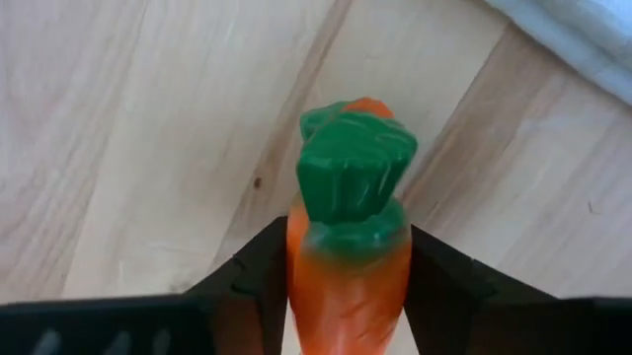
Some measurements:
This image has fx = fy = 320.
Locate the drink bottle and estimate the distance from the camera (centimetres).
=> not in this picture
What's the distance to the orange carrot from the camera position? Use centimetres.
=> 6.9
